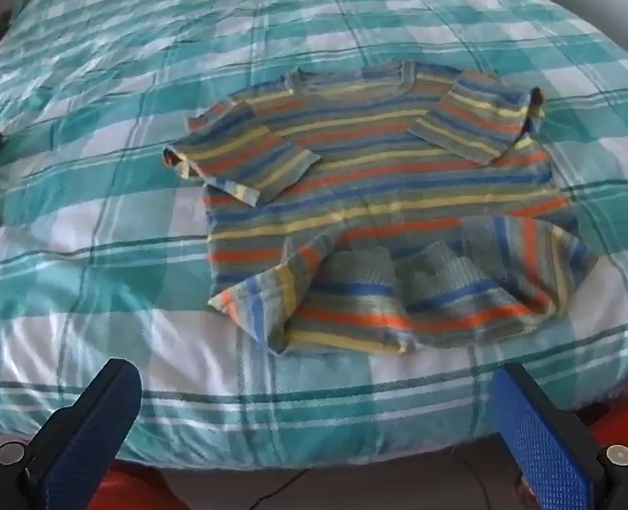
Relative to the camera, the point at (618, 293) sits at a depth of 0.322 m.
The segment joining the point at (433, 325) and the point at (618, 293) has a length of 0.198 m.
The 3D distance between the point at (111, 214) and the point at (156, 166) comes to 0.084 m.
